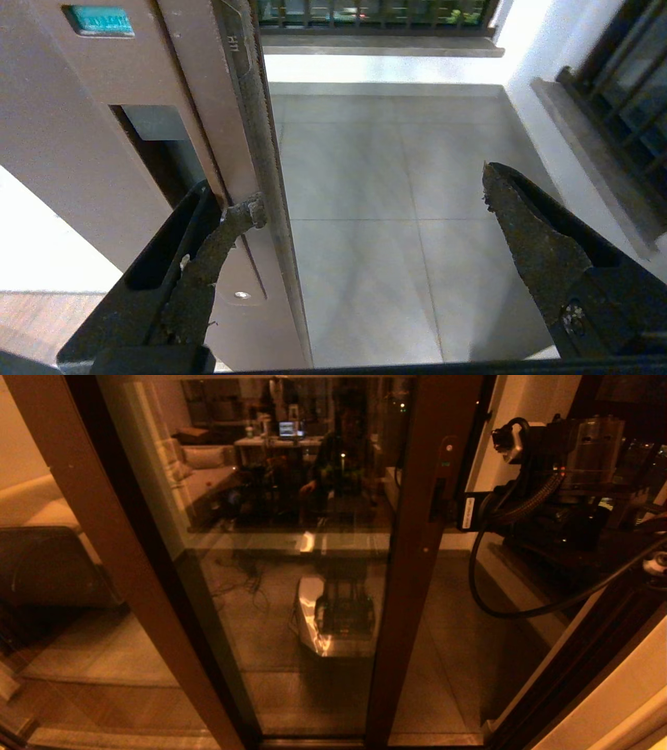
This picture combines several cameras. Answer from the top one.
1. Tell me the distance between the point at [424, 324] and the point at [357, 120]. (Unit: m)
0.793
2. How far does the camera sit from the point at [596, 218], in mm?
955
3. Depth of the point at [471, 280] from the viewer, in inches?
39.7
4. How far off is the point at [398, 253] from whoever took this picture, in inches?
41.4
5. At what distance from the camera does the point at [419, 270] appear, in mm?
1025
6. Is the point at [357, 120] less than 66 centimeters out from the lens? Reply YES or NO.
NO
